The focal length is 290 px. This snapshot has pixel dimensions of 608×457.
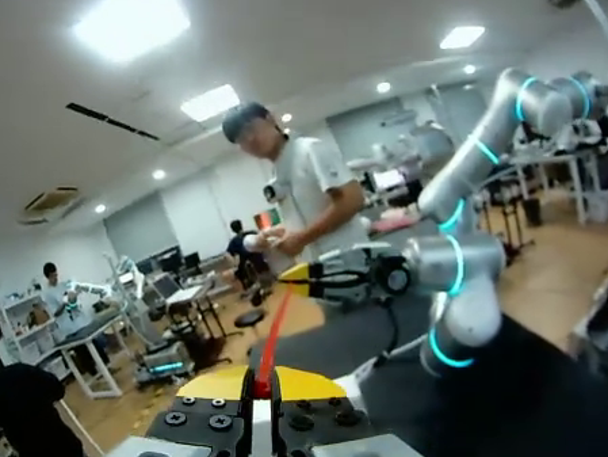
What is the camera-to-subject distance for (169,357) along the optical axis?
2.301 meters

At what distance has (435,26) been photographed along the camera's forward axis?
2757 mm

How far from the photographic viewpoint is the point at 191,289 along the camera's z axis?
101.44 inches

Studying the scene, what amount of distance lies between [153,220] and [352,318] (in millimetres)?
5263

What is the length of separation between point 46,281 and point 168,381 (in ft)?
10.600

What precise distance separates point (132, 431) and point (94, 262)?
4.316m

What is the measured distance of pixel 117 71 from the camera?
1.601m

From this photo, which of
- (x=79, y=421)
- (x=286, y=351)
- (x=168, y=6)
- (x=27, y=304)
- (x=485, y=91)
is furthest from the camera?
(x=485, y=91)

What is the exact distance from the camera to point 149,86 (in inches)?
81.34

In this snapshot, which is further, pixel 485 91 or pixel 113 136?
pixel 485 91

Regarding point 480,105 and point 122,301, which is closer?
point 122,301

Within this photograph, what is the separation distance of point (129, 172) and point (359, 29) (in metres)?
3.764

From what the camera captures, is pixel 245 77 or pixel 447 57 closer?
pixel 245 77

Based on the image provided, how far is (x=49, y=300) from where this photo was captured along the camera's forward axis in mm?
2361

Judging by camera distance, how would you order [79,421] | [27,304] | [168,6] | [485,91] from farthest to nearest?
[485,91]
[27,304]
[79,421]
[168,6]

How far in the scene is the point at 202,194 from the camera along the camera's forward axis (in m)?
5.147

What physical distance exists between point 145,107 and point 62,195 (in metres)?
2.103

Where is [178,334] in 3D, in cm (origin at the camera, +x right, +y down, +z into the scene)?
(-128.4, 109.5, 262.2)

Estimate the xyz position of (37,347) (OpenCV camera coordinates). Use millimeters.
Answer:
(-3852, 1727, 2548)

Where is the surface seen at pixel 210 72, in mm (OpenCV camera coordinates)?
(-845, -1519, 2368)

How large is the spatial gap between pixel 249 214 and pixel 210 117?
2.216 m

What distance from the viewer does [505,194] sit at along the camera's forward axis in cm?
346.3

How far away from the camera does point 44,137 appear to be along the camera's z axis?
1.680 metres
